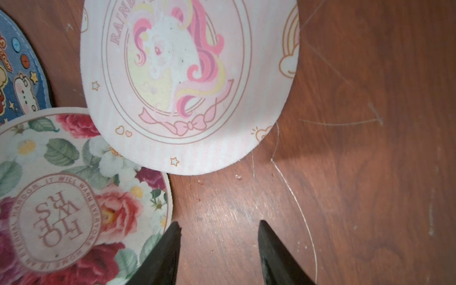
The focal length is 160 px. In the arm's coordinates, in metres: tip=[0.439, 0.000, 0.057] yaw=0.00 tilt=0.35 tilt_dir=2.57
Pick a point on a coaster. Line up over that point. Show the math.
Coaster: pixel (86, 206)
Going straight down, the gripper lands at: (237, 190)
Offset right in the picture ≈ -0.133 m
Offset up in the picture ≈ -0.021 m
Picture right, in the arm's axes = (cos(yaw), sin(yaw)) = (cos(0.00), sin(0.00)) = (1.000, 0.000)
Picture up, in the arm's axes = (-sin(yaw), cos(yaw)) = (0.000, 1.000)
Move = offset right × picture right + offset up × picture up = -0.133 × (1.000, 0.000) + (-0.021) × (0.000, 1.000) = (-0.133, -0.021) m
New position = tip + move = (0.439, 0.000) + (-0.133, -0.021) = (0.306, -0.021) m
Length of the move = √((-0.133)² + (-0.021)²) = 0.135 m
Lined up already (within 0.02 m)? 0.135 ≥ 0.02, so no
